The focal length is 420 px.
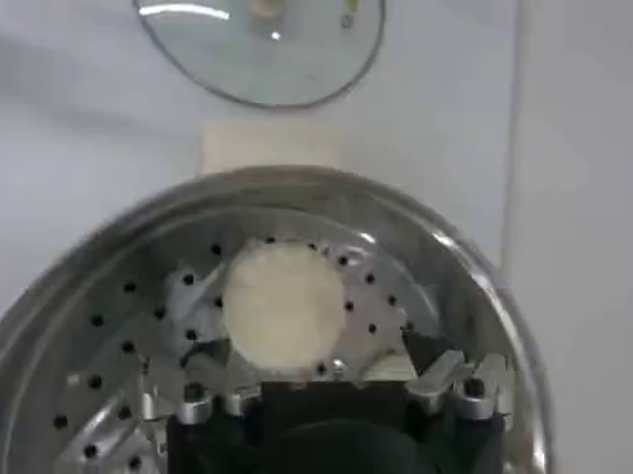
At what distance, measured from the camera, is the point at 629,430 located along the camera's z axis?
52.9 cm

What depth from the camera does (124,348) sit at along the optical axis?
0.762ft

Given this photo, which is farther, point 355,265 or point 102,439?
point 355,265

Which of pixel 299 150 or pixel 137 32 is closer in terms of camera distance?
pixel 299 150

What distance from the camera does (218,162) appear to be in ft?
0.697

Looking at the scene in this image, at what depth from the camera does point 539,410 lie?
234 millimetres

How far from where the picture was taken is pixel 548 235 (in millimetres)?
515

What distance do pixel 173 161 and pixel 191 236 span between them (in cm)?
17.8

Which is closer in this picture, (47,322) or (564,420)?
(47,322)

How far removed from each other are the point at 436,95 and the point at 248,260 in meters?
0.378

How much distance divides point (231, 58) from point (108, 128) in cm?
14.4

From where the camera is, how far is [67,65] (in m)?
0.385

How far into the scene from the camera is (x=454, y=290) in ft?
0.846

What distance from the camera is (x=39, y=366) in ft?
0.693

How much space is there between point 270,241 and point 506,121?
1.372ft

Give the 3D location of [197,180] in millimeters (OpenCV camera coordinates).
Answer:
(-53, -25, 187)

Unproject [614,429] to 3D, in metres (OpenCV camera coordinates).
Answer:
(0.364, 0.236, 0.520)
